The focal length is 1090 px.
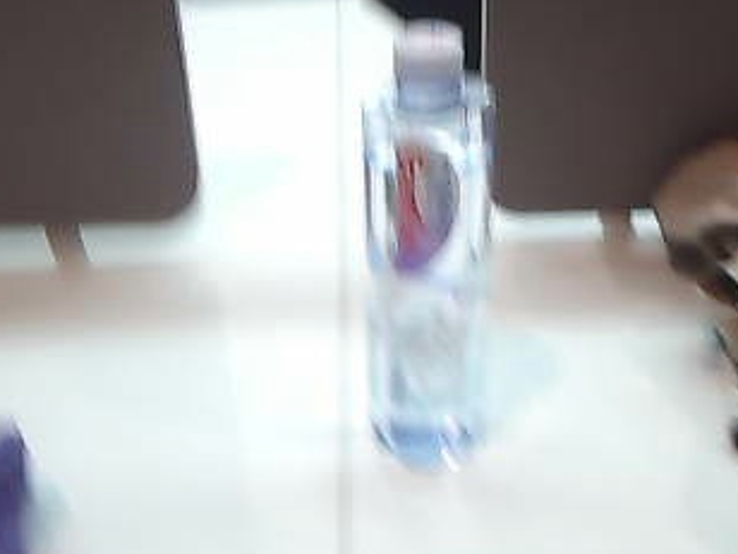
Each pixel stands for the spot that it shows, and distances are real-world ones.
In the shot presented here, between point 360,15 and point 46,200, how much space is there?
0.631m

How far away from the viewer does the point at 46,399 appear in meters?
0.645

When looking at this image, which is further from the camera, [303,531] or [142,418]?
[142,418]

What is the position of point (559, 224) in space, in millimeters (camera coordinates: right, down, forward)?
(144, -40, 827)

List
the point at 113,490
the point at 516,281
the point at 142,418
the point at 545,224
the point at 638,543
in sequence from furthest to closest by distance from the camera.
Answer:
the point at 545,224
the point at 516,281
the point at 142,418
the point at 113,490
the point at 638,543

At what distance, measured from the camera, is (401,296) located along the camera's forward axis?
0.527m

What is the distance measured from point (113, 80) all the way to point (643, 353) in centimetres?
38.2

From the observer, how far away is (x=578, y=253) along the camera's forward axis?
786 mm

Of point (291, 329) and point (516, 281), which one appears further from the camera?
point (516, 281)

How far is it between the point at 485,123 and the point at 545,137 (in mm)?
256

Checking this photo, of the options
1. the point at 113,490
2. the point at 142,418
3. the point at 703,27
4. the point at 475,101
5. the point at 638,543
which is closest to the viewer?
the point at 475,101

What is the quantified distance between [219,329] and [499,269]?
0.203 m

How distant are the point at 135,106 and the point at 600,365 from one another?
34.6 cm

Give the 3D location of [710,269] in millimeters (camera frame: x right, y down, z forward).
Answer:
(215, -4, 688)

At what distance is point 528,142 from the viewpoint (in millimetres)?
744

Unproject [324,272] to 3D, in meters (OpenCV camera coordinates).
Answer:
(-0.031, -0.003, 0.767)

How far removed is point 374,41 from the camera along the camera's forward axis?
1.206 meters

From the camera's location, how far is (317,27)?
49.42 inches

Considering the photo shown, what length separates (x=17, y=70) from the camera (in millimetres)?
710

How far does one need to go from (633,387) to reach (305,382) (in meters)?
0.195

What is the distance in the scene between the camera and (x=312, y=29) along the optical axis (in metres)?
1.247

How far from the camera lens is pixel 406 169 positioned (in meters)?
0.490

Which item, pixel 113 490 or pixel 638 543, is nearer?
pixel 638 543
